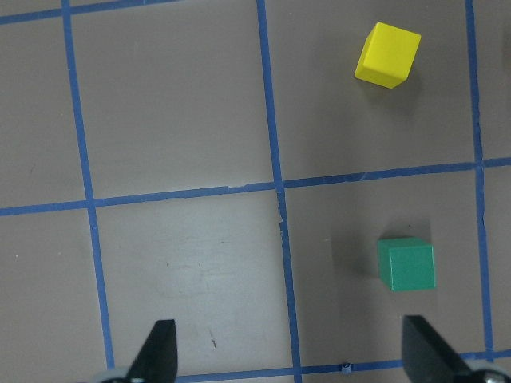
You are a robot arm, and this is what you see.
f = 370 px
1. Along the direction of approach, how far does the green cube seen at <405, 258> lie ahead of the tips? Tell me briefly.
24.7 centimetres more.
2. In the gripper's own coordinates, how far up or down is the yellow cube seen at <389, 51> from its approach axis? Answer in a sentence.
Moving 18.1 centimetres up aligns it.
3. Is the tool tip left of the yellow cube seen at <389, 51>?
Yes.
4. Along the direction of approach, how far does the yellow cube seen at <389, 51> lie ahead of the tips? Answer in a sentence.
That'd be 25.8 centimetres.
5. How should I move, left or right, to get my gripper in line with the green cube seen at <405, 258>? Answer in a sentence.
Pretty sure it's right.
